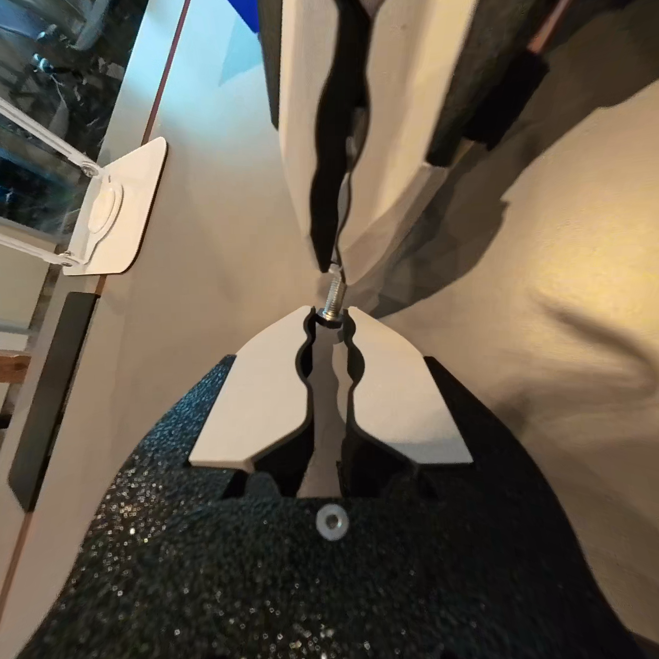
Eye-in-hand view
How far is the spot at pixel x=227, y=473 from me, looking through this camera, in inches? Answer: Depth: 2.4 in.
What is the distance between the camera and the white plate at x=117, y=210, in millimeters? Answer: I'd estimate 338 mm.
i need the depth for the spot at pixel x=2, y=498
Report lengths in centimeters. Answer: The depth is 35.2 cm.
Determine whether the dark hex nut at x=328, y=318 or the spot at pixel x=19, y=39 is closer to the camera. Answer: It looks like the dark hex nut at x=328, y=318 is nearer.
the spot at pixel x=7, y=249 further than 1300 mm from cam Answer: Yep.
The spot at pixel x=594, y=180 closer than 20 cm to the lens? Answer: Yep.
